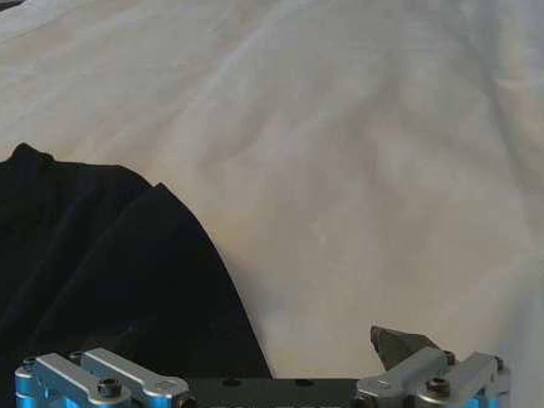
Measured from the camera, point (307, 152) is 36.1 centimeters away.
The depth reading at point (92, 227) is 29.4 centimeters.
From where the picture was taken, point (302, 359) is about 21.4 centimeters away.
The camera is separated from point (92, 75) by 56.1 centimeters.
